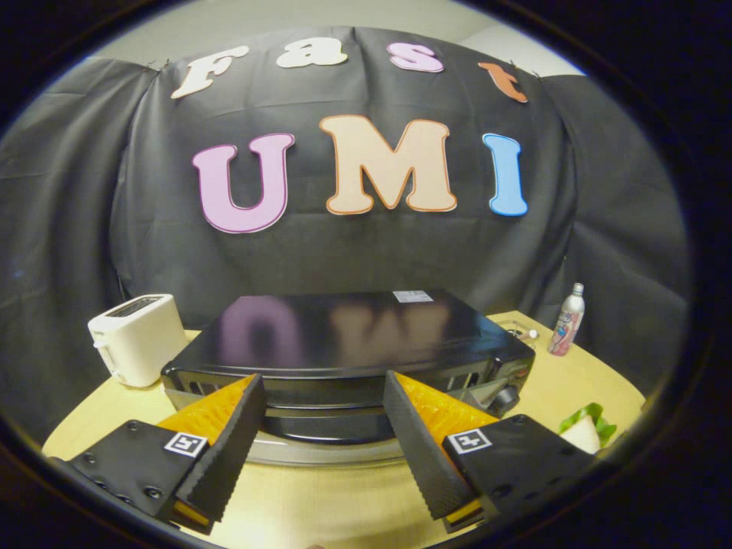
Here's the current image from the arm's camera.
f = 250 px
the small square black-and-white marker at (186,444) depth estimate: 48 mm
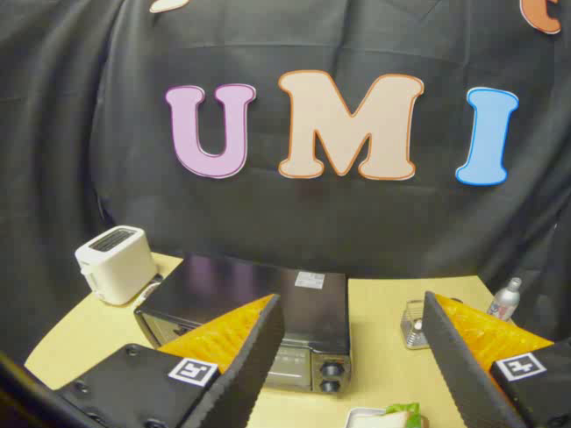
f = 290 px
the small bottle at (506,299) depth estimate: 436 mm
